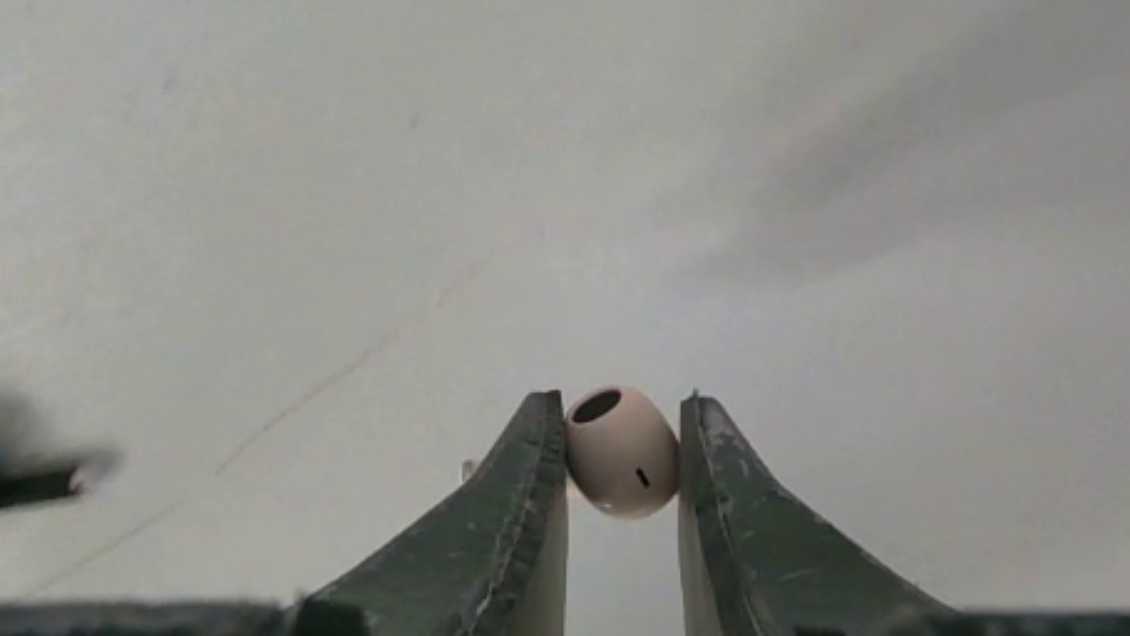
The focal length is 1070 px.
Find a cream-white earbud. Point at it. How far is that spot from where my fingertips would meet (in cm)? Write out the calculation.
Where the fingertips would meet: pixel (626, 415), depth ≈ 14.9 cm
Cream-white earbud: pixel (622, 453), depth ≈ 14.1 cm
Ahead = object depth - fingertip depth = 14.1 - 14.9 = -0.8 cm
Right of the fingertips ≈ -0.1 cm
Down from the fingertips ≈ 0.4 cm
Straight-line distance = √(ahead² + right² + down²) = √((-0.8)² + (-0.1)² + 0.4²) = 0.9 cm
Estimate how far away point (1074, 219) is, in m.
0.179
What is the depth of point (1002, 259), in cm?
18.2
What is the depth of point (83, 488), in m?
0.189
